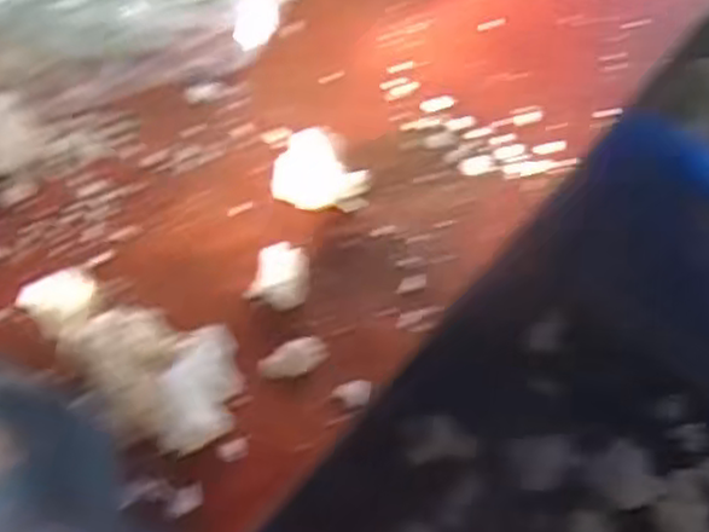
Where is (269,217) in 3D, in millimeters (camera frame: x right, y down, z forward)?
(-52, -30, 527)

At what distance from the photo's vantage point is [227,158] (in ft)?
1.82

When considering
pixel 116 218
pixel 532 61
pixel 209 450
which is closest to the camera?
pixel 209 450

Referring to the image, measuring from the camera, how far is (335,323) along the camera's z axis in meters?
0.48

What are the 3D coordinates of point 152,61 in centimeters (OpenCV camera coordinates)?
(-13.6, -13.8, 57.8)

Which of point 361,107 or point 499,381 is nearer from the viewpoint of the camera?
point 361,107

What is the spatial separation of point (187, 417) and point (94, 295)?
0.10 m

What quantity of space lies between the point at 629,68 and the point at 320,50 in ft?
0.76

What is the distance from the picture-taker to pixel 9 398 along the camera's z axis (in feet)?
1.10

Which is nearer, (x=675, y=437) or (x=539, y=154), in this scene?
(x=539, y=154)

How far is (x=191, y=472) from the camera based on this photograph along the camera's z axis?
0.42 m

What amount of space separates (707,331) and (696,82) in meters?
0.39

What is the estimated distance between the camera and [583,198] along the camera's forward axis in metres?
0.83

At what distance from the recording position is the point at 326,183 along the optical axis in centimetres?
51.2

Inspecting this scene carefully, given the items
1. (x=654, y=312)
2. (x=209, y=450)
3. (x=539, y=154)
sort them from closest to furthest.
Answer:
(x=209, y=450)
(x=539, y=154)
(x=654, y=312)

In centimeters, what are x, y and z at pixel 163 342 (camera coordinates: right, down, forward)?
(-9.6, 3.9, 43.3)

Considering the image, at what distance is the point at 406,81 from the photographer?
61.7 centimetres

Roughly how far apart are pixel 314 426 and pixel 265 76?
0.872ft

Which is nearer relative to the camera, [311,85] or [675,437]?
[311,85]

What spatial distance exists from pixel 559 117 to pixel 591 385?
0.35m

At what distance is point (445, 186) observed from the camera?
562 millimetres

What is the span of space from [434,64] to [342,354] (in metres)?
0.26

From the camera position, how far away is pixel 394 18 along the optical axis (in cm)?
65.4
